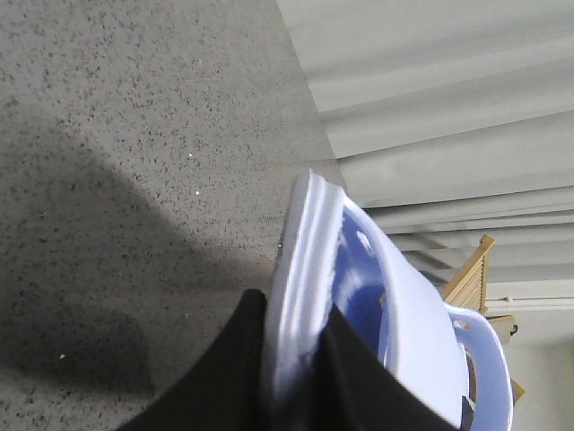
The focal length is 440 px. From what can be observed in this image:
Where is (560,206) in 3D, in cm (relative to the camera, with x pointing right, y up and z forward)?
(56.4, -1.9, 92.5)

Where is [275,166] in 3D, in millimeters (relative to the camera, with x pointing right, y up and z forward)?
(-13, 34, 477)

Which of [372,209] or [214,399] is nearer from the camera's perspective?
[214,399]

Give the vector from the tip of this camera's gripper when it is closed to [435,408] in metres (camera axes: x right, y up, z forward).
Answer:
(0.047, -0.034, 0.026)

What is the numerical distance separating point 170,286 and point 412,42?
485 mm

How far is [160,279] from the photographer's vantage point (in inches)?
10.50

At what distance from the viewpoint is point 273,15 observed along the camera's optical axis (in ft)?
1.732

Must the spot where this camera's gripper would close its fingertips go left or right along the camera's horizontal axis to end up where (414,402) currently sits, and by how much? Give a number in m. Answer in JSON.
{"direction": "right", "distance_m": 0.020}

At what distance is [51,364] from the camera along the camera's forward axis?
18.9 cm

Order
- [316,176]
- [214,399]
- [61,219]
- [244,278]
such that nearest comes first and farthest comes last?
[214,399] → [316,176] → [61,219] → [244,278]

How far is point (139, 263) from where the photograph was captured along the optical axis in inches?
9.82

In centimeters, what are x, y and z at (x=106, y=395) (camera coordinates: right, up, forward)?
(-8.8, -9.6, 21.7)

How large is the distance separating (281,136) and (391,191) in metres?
0.487

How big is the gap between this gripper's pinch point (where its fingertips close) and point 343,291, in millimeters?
51

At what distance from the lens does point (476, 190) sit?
2.960 feet

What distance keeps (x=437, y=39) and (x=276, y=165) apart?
11.81 inches

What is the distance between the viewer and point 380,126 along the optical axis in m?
0.737

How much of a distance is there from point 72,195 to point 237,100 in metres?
0.212

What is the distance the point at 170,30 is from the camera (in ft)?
1.000

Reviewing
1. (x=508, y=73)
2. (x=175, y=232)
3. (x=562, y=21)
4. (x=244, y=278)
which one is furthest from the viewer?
(x=508, y=73)

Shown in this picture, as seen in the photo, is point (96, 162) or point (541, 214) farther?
point (541, 214)

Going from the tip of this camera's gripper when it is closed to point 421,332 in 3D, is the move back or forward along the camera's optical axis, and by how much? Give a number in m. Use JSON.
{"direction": "forward", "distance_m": 0.031}

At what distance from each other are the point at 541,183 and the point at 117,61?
0.839 metres

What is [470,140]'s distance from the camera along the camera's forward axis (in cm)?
77.5

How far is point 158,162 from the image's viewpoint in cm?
27.7

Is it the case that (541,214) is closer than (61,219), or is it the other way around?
(61,219)
